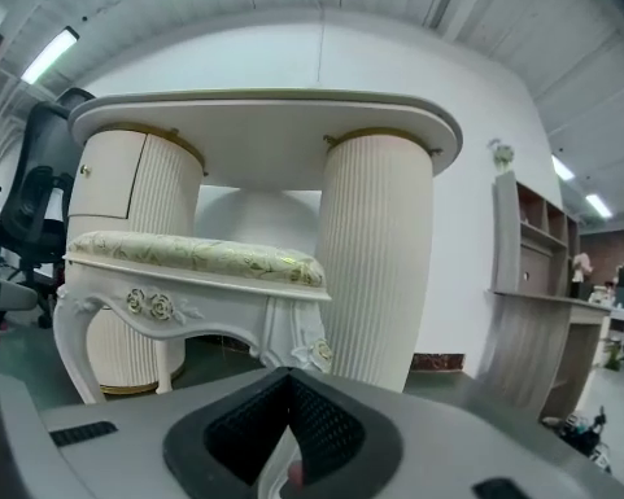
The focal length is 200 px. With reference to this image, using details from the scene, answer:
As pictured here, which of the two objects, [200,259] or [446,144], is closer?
[200,259]

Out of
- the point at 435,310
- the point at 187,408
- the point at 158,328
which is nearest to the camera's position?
the point at 187,408

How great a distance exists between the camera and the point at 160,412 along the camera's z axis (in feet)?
0.14

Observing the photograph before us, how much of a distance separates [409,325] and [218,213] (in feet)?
2.86

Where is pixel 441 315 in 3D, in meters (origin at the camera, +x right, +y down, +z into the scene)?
(0.673, 0.317, 0.886)

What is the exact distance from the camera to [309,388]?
0.258 feet

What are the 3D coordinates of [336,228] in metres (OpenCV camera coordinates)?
(0.053, -0.045, 0.426)

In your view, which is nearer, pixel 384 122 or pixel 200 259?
pixel 200 259

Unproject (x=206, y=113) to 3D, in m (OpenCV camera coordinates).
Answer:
(-0.211, -0.297, 0.345)

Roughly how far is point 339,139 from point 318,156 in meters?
0.10

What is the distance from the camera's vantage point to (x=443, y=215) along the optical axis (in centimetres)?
97.2

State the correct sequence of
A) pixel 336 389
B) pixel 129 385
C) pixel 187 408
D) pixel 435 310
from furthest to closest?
pixel 435 310
pixel 129 385
pixel 336 389
pixel 187 408

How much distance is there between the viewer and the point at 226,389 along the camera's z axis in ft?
0.23

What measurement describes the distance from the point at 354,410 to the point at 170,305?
18.1cm

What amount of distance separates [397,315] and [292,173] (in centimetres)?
52.2

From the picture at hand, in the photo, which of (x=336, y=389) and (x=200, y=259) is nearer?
(x=336, y=389)

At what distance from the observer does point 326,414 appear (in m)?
0.07

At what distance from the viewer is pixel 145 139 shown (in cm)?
35.0

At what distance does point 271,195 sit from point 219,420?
890 mm

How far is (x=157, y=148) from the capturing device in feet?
1.24

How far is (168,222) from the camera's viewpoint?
42.7 cm

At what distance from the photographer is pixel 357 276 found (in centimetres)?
38.2

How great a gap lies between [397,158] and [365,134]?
0.09m
